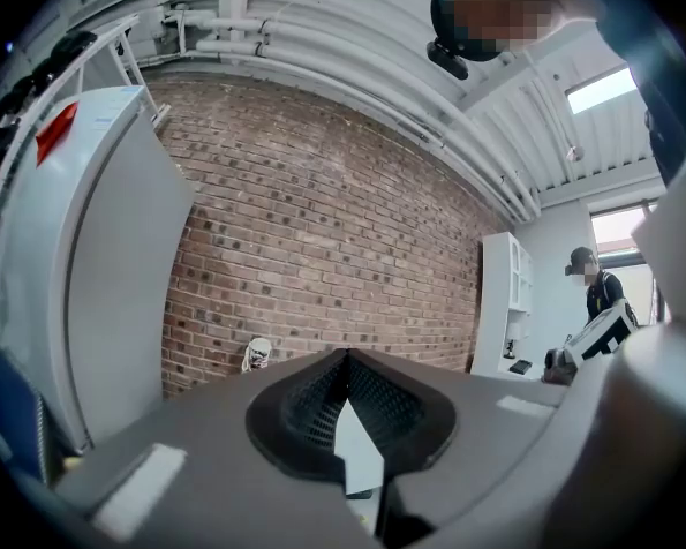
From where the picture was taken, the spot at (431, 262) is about 113.0 centimetres away.
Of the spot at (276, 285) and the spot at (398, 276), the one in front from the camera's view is the spot at (276, 285).
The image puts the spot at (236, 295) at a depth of 70.3 centimetres.
